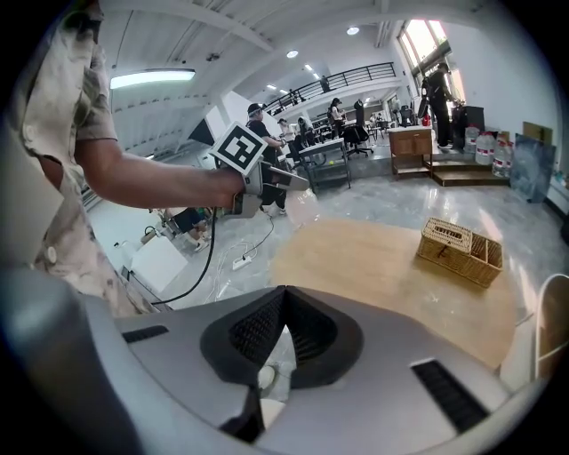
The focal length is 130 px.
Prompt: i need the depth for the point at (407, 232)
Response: It's 1.6 feet away.

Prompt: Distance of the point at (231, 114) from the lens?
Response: Around 8.4 feet.

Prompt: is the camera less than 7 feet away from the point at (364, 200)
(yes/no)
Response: Yes

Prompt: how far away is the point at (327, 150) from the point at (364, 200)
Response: Straight line: 3.2 feet.

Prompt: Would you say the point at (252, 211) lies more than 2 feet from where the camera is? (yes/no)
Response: No

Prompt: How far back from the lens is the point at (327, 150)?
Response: 6.4 feet.

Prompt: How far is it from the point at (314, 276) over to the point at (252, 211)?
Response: Approximately 1.3 feet.

